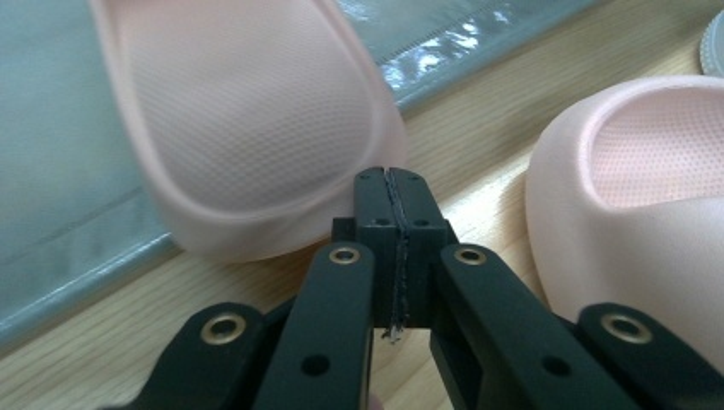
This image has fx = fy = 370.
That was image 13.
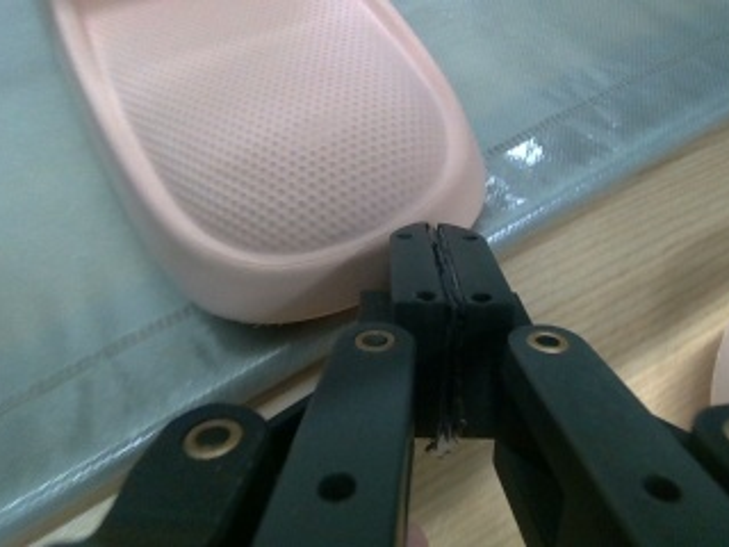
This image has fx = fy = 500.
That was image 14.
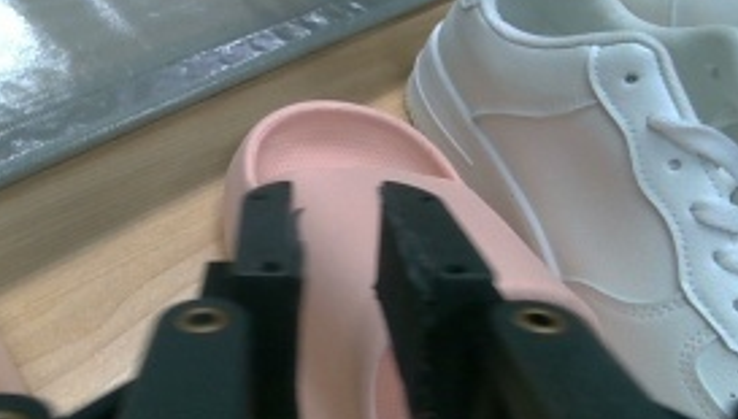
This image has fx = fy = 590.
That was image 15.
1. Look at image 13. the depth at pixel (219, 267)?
132 millimetres
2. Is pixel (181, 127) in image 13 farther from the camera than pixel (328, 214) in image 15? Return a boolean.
false
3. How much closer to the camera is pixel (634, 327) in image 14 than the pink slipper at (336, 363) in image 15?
41 millimetres
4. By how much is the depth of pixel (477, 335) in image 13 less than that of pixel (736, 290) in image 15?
136 millimetres
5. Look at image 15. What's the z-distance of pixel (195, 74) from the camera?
289 millimetres
